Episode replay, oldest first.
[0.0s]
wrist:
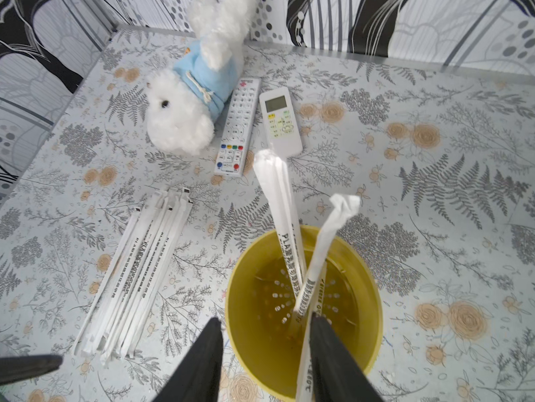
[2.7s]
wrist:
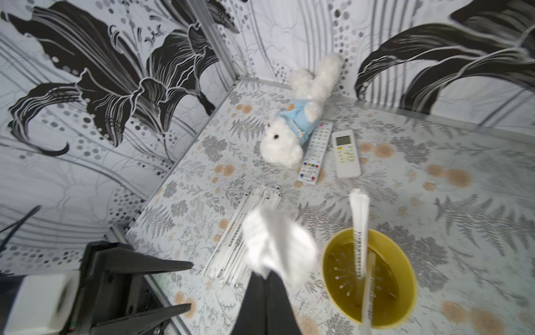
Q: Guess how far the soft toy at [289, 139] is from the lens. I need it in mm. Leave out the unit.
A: 474
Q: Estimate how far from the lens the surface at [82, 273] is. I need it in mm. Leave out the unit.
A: 183
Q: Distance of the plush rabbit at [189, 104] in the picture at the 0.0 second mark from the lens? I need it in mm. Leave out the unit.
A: 342
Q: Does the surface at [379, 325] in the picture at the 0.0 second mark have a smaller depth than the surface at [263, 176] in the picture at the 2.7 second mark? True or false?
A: True
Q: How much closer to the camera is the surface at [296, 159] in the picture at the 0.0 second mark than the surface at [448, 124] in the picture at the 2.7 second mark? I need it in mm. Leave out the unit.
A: 74
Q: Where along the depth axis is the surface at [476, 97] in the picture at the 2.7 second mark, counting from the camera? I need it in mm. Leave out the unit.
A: 402
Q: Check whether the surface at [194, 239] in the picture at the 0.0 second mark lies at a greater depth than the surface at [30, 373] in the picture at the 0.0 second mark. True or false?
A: True
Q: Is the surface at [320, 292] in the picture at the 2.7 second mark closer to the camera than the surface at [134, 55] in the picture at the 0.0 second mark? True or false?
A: True
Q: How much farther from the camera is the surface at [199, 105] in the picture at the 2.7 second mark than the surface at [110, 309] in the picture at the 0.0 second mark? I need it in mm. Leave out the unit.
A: 432
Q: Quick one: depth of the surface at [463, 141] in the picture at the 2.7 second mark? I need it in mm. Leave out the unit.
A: 419
